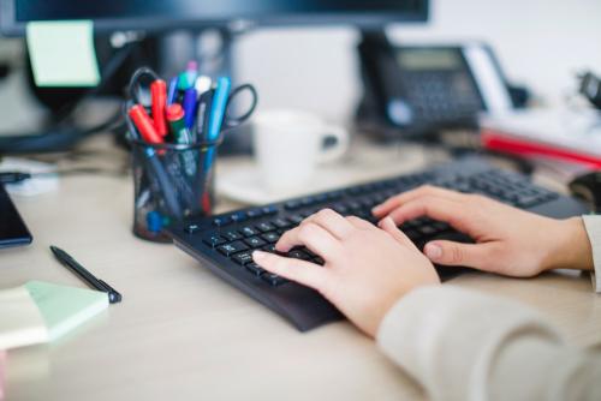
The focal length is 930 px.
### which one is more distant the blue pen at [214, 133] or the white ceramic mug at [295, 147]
the white ceramic mug

